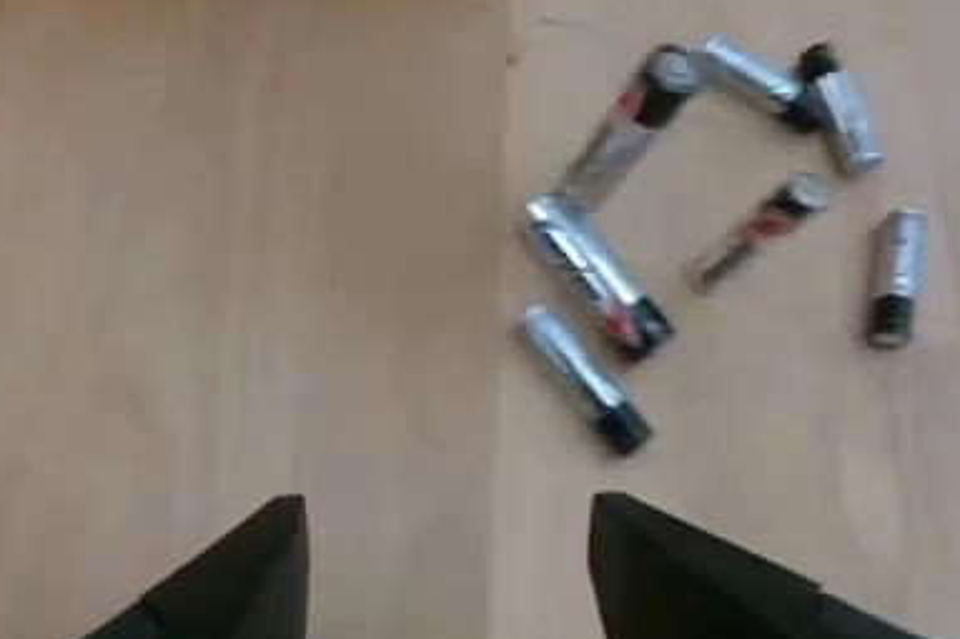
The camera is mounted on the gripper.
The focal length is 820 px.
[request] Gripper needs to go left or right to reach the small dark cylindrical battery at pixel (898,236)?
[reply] right
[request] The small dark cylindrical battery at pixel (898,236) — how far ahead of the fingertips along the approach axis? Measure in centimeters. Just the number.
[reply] 13.6
